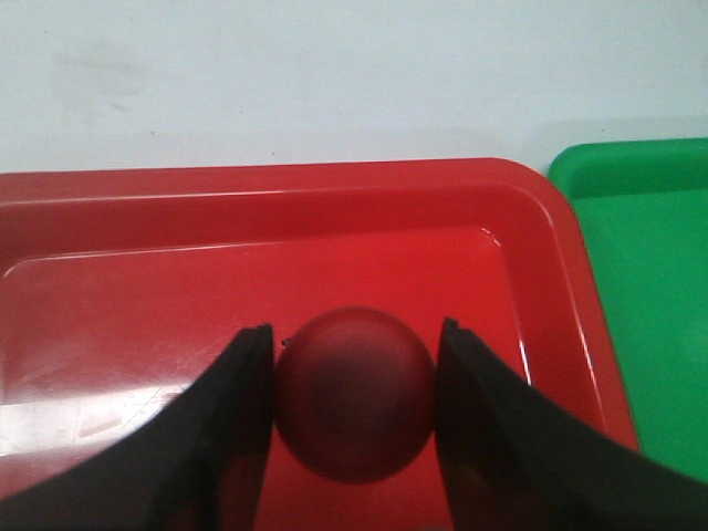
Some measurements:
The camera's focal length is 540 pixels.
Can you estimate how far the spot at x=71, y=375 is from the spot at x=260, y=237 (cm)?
9.1 cm
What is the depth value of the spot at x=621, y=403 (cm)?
22.4 cm
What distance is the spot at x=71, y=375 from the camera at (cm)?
21.1 cm
